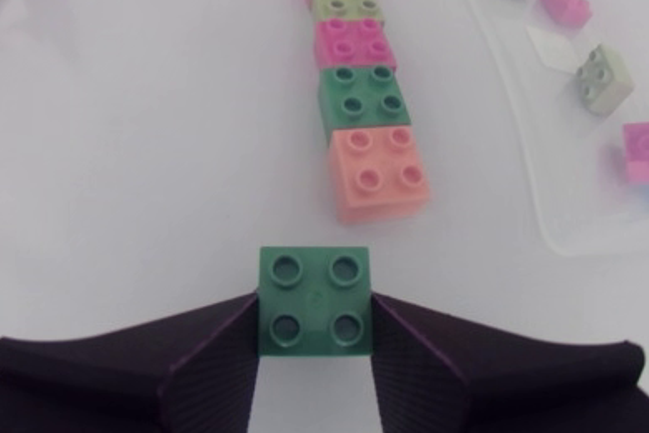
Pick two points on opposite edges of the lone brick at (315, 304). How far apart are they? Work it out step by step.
Actual size ≈ 3.0 cm
Opposite edges: (315, 247), (315, 357)
Apparent size = 357 - 247 = 110 px
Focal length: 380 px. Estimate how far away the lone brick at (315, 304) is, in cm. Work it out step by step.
Distance = focal length * actual size / apparent size = 380 * 3.0 / 110 = 10.4 cm
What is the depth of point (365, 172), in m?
0.133
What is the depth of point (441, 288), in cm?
14.0
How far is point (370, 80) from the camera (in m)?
0.152
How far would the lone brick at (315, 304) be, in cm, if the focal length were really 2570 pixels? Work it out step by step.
Distance = focal length * actual size / apparent size = 2570 * 3.0 / 110 = 70.1 cm
